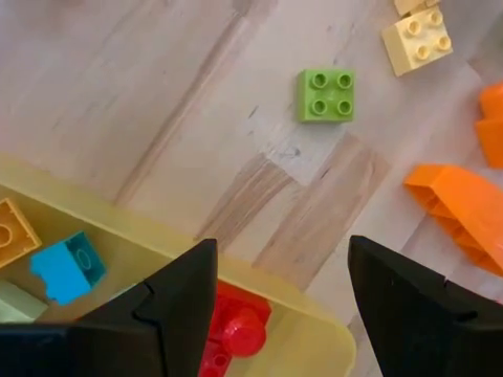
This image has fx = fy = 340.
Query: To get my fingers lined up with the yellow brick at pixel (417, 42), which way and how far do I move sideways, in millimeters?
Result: 93 to the right
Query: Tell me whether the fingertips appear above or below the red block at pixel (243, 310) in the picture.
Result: Above
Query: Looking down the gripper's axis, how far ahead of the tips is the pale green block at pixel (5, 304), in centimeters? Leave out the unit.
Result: 6.1
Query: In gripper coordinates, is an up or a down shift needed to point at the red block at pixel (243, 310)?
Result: down
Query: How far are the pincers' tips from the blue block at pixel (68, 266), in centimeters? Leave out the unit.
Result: 13.7
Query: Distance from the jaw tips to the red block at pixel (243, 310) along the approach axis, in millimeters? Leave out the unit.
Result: 71
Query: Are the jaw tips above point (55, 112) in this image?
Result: No
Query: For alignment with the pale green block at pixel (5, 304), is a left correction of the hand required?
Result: Yes
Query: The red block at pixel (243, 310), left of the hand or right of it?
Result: left
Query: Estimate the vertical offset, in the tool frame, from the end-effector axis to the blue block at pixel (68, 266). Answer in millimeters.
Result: 46 down
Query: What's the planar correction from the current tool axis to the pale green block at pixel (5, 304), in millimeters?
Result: 152 to the left; 70 down
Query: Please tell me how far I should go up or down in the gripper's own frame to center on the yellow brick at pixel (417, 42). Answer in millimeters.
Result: 72 up
